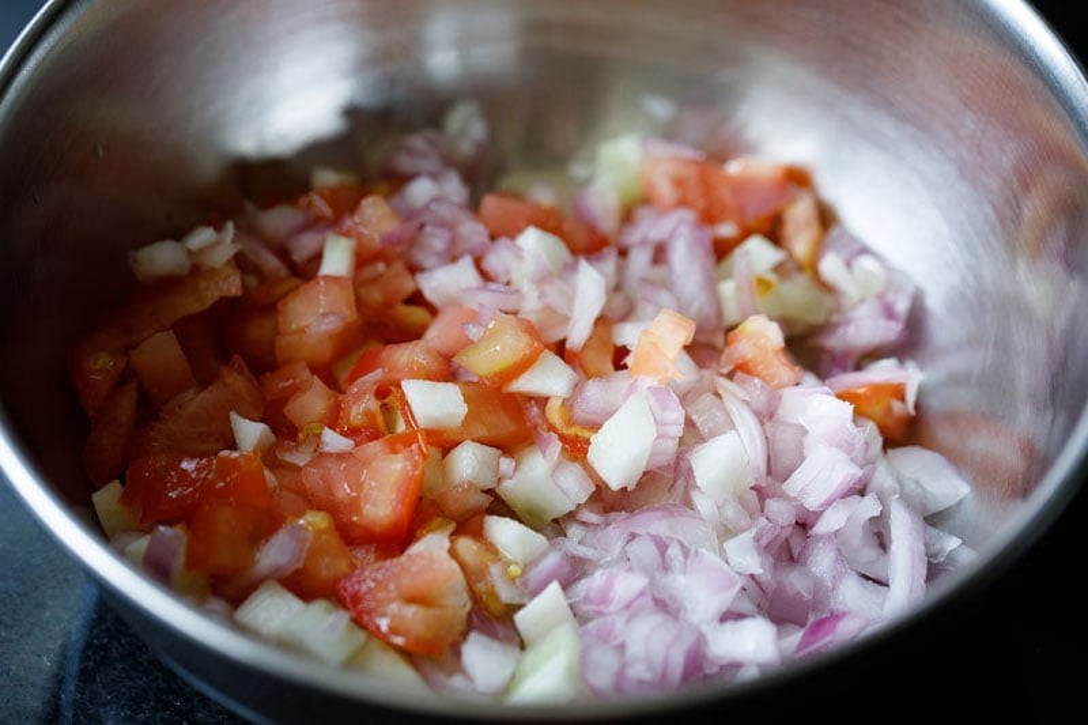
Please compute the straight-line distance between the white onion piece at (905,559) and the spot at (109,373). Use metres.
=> 0.126
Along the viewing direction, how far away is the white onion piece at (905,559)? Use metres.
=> 0.264
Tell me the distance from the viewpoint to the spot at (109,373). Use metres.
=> 0.274
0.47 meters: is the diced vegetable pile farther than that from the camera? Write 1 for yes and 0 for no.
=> 0
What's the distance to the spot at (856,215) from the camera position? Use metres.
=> 0.317
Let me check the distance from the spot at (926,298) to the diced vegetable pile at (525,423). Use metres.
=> 0.078
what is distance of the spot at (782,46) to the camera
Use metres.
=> 0.314
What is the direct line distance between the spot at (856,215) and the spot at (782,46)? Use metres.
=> 0.033
